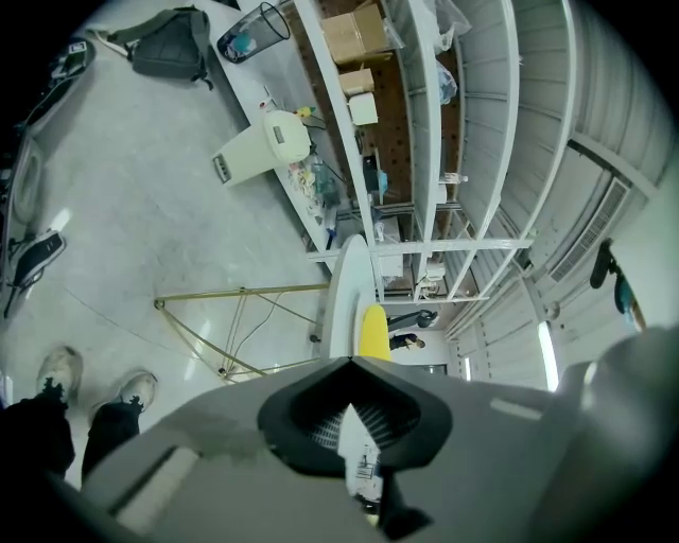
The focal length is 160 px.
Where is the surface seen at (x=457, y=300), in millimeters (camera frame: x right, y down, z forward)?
(1345, 313, 1637)

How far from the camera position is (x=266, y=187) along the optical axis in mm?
879

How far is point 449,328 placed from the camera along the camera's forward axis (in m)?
3.61

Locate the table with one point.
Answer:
(350, 292)

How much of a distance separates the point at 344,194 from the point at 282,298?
3.606 feet

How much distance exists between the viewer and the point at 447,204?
1293 millimetres

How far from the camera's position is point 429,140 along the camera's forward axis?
59.0cm

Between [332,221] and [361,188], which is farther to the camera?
[332,221]

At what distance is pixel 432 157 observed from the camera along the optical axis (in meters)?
0.62

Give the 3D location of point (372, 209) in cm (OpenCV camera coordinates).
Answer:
(21.1, -45.8, 107.7)

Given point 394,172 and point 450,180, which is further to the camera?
point 394,172

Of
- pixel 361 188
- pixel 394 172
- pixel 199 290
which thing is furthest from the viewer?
pixel 394 172

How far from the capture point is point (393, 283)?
8.467 ft

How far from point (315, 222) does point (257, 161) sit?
0.65m

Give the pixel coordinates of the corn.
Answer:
(372, 332)

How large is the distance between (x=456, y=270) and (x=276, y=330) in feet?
5.54

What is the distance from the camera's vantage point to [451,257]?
1573mm

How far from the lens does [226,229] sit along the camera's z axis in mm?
638

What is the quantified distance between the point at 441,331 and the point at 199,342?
200.78 inches
